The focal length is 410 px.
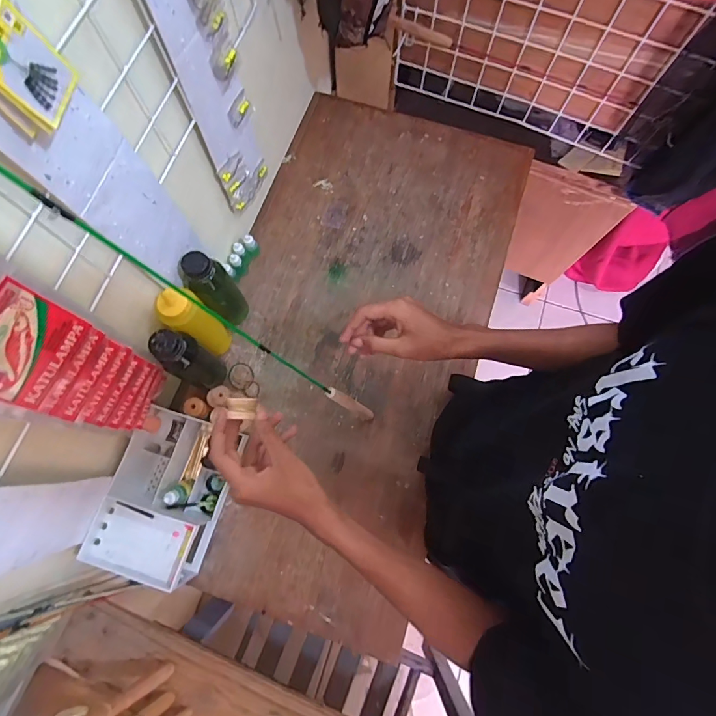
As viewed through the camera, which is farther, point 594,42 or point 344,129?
point 344,129

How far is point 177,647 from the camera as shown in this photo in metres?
0.556

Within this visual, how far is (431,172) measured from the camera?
0.851 m

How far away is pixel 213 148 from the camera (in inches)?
23.01

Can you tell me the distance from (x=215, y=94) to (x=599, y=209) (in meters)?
0.910

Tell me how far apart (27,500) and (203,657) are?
1.048ft

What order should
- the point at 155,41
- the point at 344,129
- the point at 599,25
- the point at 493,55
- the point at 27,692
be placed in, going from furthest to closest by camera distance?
1. the point at 344,129
2. the point at 493,55
3. the point at 599,25
4. the point at 27,692
5. the point at 155,41

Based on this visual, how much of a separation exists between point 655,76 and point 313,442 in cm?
86.4

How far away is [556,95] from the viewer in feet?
2.624

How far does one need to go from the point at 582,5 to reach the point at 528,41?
95mm

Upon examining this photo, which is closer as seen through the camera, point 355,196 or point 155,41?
point 155,41

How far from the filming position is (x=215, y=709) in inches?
20.94

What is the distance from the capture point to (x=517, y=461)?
39.4 cm

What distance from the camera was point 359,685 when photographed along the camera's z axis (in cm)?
105.4

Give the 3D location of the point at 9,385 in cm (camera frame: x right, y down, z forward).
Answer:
(-31.5, 2.5, 37.0)

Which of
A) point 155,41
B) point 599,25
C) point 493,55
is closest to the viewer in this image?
point 155,41

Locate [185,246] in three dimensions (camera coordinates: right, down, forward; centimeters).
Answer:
(-25.5, -16.5, 60.4)

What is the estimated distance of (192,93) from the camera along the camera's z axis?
1.643 feet

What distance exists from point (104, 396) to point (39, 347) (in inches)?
5.11

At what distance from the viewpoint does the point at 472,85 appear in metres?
0.850

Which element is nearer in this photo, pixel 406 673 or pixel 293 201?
pixel 293 201

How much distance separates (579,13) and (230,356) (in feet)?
2.705

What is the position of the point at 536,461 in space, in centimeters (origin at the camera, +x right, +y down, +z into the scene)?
(15.8, 9.2, 36.1)
